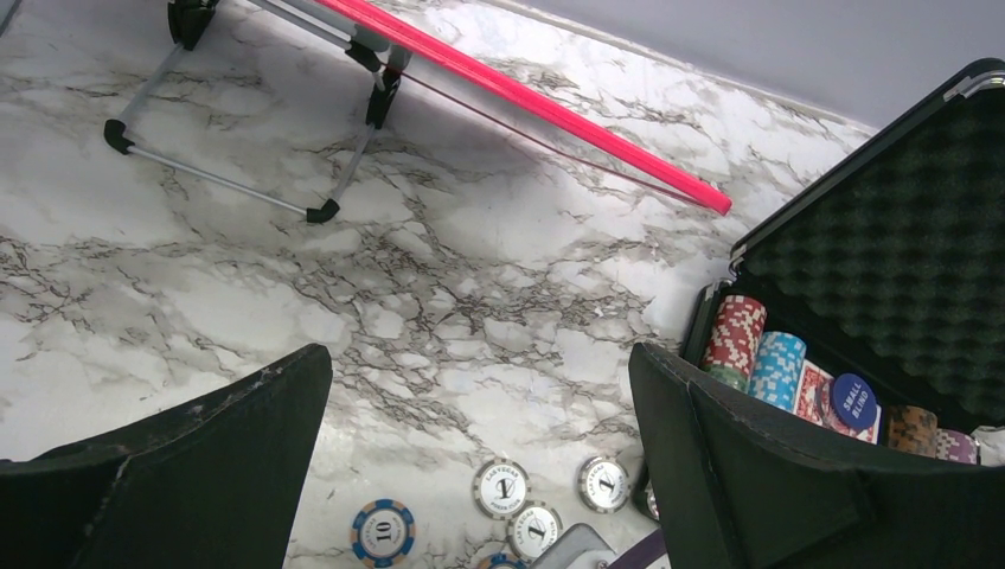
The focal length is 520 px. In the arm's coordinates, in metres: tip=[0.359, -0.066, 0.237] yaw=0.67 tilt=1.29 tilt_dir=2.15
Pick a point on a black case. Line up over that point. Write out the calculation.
Black case: pixel (870, 266)
Where the gripper would land: (391, 442)
Offset right in the picture ≈ 0.344 m
Offset up in the picture ≈ 0.132 m
Picture right, in the arm's axes = (cos(yaw), sin(yaw)) = (cos(0.67), sin(0.67)) = (0.784, 0.621)
Picture up, in the arm's axes = (-sin(yaw), cos(yaw)) = (-0.621, 0.784)
Move = offset right × picture right + offset up × picture up = 0.344 × (0.784, 0.621) + 0.132 × (-0.621, 0.784) = (0.188, 0.317) m
Goal = tip + move = (0.359, -0.066) + (0.188, 0.317) = (0.547, 0.251) m
Distance to move = √(0.188² + 0.317²) = 0.369 m
Lined up before the move (within 0.02 m)? 0.369 ≥ 0.02, so no
